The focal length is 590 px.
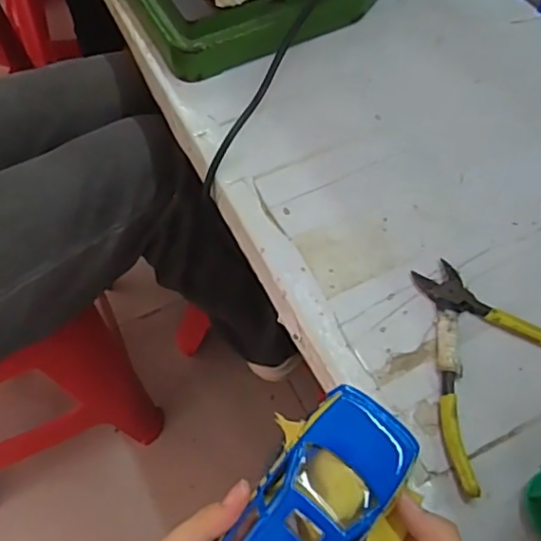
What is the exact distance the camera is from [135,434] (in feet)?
3.486

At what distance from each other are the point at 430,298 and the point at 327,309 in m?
0.071

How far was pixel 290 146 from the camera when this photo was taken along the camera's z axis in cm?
47.9

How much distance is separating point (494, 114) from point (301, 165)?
17.7cm

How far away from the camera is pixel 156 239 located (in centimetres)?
64.1

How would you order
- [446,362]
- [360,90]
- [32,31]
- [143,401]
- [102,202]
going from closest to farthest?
[446,362], [360,90], [102,202], [143,401], [32,31]

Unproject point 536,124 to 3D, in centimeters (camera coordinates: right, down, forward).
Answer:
(22.4, -12.3, 50.4)

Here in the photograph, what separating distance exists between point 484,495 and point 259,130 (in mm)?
307

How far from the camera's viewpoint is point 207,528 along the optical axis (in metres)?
0.288

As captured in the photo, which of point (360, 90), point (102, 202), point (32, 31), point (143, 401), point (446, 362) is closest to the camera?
point (446, 362)

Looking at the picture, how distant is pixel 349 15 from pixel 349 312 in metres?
0.305

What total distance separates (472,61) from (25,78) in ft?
1.545

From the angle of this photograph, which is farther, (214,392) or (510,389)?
(214,392)

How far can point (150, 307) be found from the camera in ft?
4.068

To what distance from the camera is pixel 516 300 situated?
0.426 metres

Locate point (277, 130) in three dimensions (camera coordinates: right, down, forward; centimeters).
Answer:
(0.6, -11.8, 48.6)

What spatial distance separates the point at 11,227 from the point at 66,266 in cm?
7.1

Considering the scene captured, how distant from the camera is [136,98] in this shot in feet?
2.019

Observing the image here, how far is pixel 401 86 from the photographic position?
0.519 m

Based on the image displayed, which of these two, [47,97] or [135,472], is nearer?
[47,97]

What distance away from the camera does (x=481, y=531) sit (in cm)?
35.7

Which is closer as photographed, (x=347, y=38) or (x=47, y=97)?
(x=347, y=38)

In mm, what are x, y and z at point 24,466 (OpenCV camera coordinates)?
(-445, 353, 1053)
